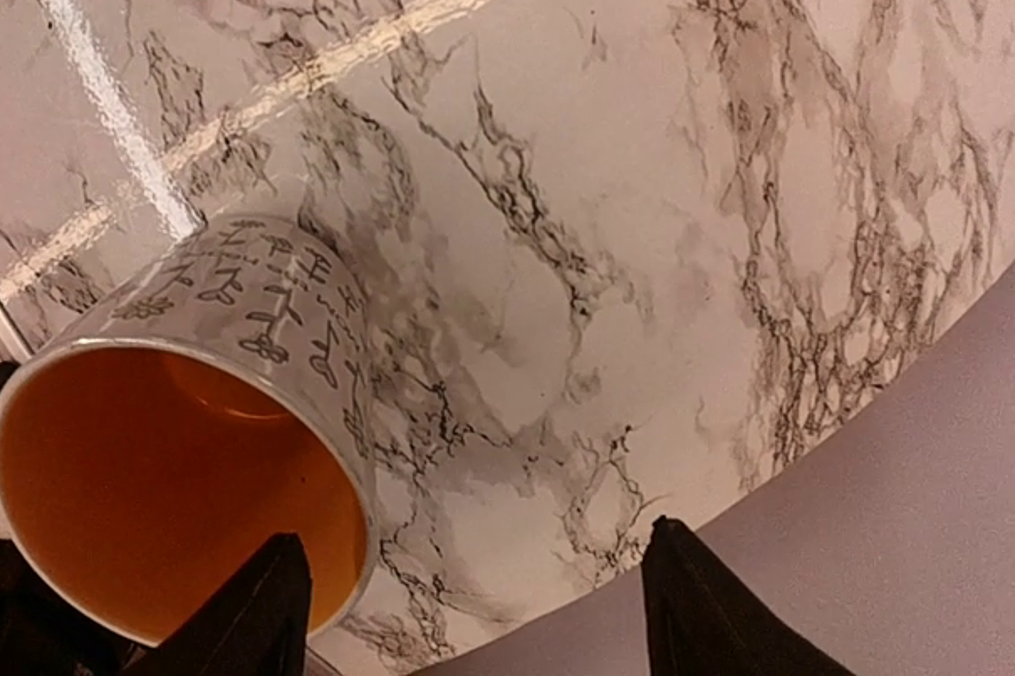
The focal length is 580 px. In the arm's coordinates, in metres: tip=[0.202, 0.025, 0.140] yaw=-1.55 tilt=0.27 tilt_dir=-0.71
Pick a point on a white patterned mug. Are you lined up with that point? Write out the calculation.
White patterned mug: pixel (96, 470)
Spot straight below the gripper: (407, 315)
Offset right in the image ≈ -0.094 m
Offset up in the image ≈ -0.010 m
Image right, in the arm's axes = (cos(yaw), sin(yaw)) = (cos(-1.55), sin(-1.55)) = (0.021, -1.000)
Image up, in the arm's axes = (-sin(yaw), cos(yaw)) = (1.000, 0.021)
Move = offset right × image right + offset up × image up = -0.094 × (0.021, -1.000) + (-0.010) × (1.000, 0.021) = (-0.012, 0.094) m
Target = tip + move = (0.202, 0.025) + (-0.012, 0.094) = (0.190, 0.119) m
Length of the move = √((-0.012)² + 0.094²) = 0.095 m
Lined up (within 0.02 m)? 0.095 ≥ 0.02, so no
